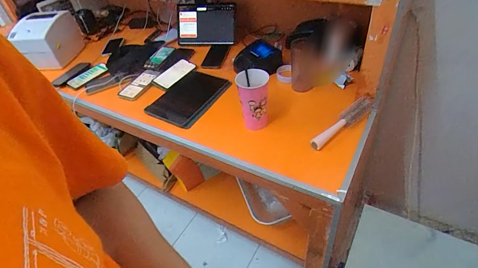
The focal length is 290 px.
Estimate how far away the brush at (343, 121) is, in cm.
78.6
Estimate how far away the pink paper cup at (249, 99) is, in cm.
79.0
